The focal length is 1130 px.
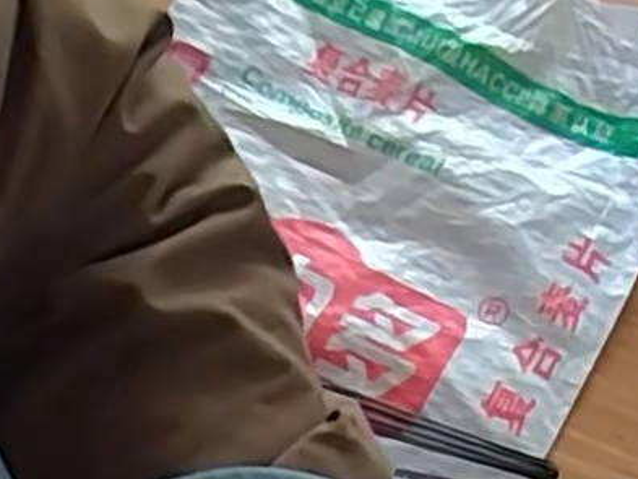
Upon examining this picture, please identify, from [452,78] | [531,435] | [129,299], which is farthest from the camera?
[452,78]

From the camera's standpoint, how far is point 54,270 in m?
0.280

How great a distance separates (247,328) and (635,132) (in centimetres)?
108.8

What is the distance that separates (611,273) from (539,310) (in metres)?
0.098

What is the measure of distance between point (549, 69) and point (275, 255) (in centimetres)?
110.2

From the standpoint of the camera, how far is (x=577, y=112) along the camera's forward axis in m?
1.323

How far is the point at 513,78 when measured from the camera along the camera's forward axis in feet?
4.413

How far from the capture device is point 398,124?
1.313 meters

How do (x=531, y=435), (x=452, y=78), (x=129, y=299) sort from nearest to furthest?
(x=129, y=299)
(x=531, y=435)
(x=452, y=78)

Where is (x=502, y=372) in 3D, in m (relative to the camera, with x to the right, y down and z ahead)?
(0.191, 0.138, 1.165)

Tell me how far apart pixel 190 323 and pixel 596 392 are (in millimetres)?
943

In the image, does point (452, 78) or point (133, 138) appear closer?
point (133, 138)

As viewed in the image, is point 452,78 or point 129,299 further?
point 452,78

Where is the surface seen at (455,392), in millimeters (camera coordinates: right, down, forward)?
(139, 156, 1147)

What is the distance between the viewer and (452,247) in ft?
4.070

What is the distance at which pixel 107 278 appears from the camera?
280 mm

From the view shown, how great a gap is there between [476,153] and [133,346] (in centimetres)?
105.0

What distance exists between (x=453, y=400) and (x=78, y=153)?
908 mm

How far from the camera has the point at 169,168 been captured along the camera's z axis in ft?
0.985

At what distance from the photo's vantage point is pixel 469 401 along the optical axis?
1141 mm

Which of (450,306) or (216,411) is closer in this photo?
(216,411)

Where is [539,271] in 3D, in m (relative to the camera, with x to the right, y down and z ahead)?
(0.239, 0.034, 1.214)

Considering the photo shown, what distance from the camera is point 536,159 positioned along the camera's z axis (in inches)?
51.06
